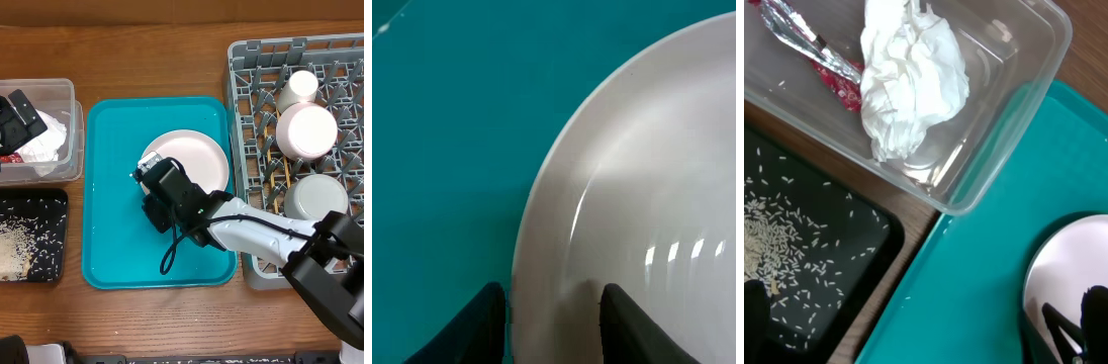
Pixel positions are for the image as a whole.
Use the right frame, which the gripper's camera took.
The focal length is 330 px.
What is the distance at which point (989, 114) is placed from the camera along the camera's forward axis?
13.83 inches

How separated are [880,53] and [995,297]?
284 millimetres

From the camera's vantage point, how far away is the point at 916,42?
291mm

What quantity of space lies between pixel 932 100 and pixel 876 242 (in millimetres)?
154

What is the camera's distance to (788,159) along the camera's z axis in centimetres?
32.2

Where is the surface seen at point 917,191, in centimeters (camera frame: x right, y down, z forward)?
(-0.8, 1.0, 32.6)

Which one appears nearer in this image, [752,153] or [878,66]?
[878,66]

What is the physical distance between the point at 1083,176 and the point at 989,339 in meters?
0.22

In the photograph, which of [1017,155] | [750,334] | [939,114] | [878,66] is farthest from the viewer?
[1017,155]

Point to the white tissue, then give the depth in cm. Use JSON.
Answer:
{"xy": [910, 75], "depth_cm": 29.1}

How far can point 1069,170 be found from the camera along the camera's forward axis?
0.38 m

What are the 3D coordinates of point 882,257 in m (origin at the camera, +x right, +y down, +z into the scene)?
(-0.046, 0.079, 0.345)

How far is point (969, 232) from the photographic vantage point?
1.191ft

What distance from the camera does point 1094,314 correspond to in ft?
0.29

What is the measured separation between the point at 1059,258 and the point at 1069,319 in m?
0.08

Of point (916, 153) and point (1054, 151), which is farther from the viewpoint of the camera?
point (1054, 151)

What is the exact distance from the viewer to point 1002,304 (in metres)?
0.37

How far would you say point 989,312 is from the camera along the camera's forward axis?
1.220 ft
